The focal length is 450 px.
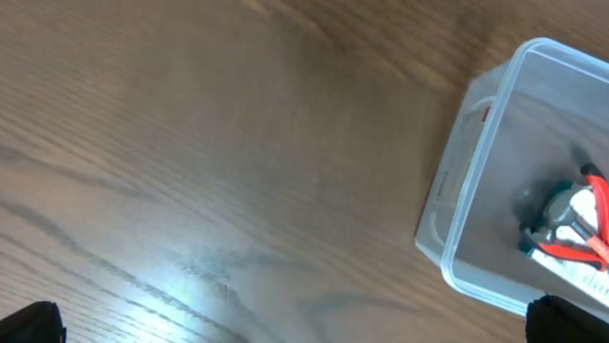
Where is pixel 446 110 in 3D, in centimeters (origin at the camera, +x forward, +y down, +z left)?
(40.0, -5.4, -12.6)

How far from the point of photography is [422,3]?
1.296 feet

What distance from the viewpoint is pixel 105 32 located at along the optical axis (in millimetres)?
369

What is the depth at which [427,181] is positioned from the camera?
400mm

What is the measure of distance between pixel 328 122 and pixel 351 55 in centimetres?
6.2

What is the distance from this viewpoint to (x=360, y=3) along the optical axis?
1.278 ft

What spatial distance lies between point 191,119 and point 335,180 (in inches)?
5.19

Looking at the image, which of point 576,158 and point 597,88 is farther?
point 576,158

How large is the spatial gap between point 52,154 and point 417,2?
33.4 cm

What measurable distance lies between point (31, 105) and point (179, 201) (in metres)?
0.141

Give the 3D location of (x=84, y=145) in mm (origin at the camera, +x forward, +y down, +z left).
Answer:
(370, -21, 180)

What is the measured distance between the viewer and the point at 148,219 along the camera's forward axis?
377 millimetres

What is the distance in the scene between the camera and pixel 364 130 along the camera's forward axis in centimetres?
39.3

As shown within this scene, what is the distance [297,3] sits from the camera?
15.12 inches

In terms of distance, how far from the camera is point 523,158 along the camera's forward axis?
40.8 cm

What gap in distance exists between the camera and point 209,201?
15.03 inches

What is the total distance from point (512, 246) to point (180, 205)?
0.296 meters

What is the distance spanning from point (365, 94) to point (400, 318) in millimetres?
200

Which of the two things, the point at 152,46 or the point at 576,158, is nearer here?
the point at 152,46

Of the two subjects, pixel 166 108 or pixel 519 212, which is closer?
pixel 166 108

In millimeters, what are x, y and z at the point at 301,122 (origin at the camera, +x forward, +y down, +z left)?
(387, -42, 2)
